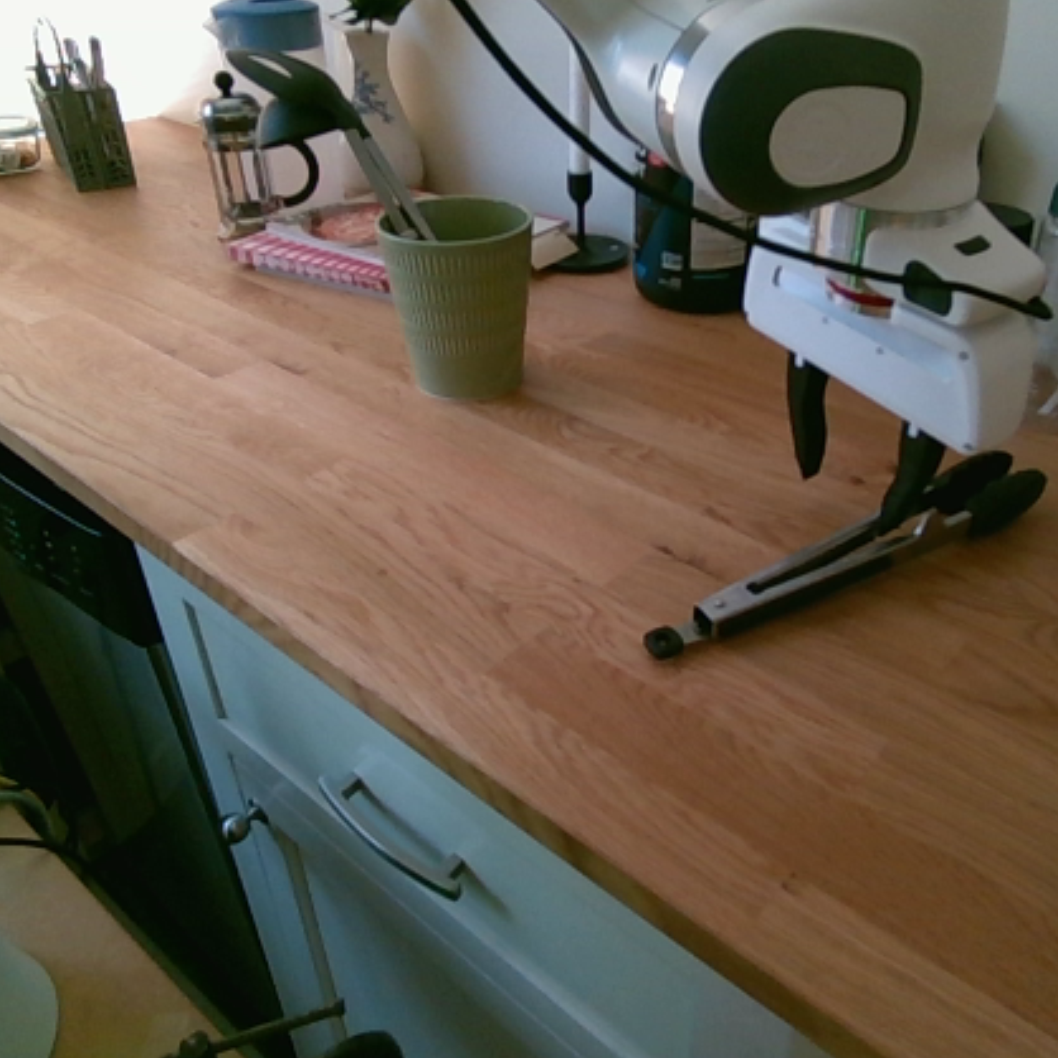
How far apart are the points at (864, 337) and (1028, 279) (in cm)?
10.0
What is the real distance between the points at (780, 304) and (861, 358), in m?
0.073
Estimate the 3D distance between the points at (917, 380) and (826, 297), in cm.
8.1
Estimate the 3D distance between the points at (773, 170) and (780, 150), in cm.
0.9
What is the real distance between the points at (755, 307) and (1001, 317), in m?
0.180
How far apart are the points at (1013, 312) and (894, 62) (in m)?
0.149
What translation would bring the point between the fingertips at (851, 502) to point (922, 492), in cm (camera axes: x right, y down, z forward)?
3.1, -0.8, -5.8
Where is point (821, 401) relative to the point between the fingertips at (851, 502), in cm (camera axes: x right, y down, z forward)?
-2.1, -6.8, -0.5
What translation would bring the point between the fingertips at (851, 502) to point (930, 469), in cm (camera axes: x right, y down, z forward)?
3.1, -2.2, -7.3
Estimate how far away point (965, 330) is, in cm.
50.2
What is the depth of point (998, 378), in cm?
51.0
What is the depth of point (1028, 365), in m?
0.521
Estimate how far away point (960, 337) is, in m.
0.503
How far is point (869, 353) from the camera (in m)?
0.575
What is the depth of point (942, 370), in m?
0.533
